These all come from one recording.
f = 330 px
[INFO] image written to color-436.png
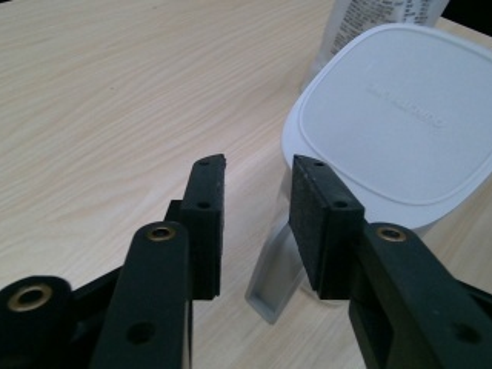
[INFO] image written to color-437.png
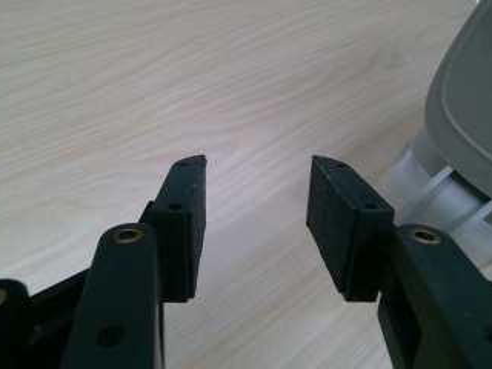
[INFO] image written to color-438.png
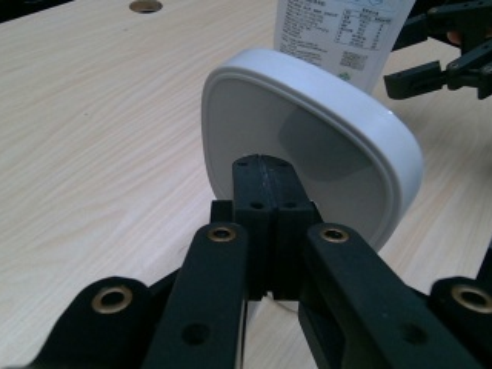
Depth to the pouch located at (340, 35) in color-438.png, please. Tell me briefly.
28 cm, roughly.
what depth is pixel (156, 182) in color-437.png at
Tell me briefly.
Close to 22 cm.
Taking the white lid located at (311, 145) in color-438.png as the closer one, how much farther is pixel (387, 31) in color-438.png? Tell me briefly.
Depth difference is 17 cm.
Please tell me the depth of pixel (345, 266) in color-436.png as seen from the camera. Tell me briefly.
Roughly 8 cm from the viewpoint.
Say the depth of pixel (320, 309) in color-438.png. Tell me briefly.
8 cm from the camera.
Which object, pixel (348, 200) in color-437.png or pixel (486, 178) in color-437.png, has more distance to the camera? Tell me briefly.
Pixel (486, 178) in color-437.png is deeper.
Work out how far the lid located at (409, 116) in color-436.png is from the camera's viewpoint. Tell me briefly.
Close to 14 cm.
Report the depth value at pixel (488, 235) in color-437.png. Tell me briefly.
Close to 15 cm.
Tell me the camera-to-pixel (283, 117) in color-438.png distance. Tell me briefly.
I'd estimate 11 cm.
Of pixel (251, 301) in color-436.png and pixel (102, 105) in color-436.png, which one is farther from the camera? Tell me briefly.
Pixel (102, 105) in color-436.png, it's more distant.
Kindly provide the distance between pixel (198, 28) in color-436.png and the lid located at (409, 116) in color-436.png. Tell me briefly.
34 cm or so.
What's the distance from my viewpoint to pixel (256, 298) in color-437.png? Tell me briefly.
18 cm, roughly.
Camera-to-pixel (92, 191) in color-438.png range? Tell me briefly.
Close to 27 cm.
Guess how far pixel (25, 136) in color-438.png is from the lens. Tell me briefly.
Estimated at 31 cm.
